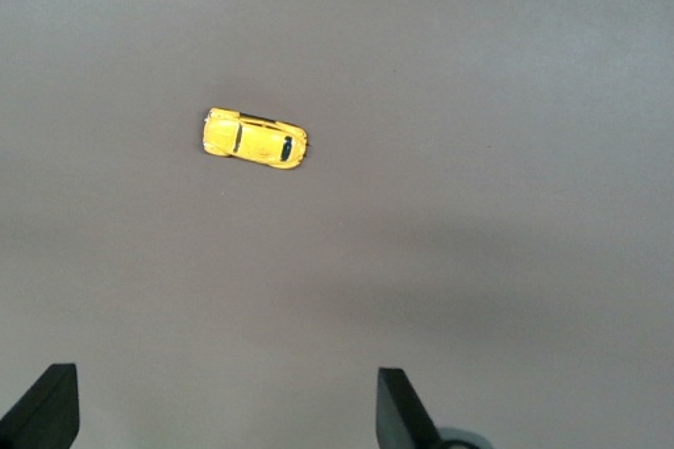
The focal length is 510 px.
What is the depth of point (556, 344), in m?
0.585
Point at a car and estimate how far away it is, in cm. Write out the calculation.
Pixel: (254, 138)
Opposite edges: (202, 128), (306, 150)
Apparent size = √((306 - 202)² + (150 - 128)²) = 106 px
Actual size ≈ 10.7 cm
Distance from the camera = focal length × actual size / apparent size = 510 × 10.7 / 106 = 51.5 cm
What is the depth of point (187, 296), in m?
0.585
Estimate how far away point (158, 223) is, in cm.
56.6
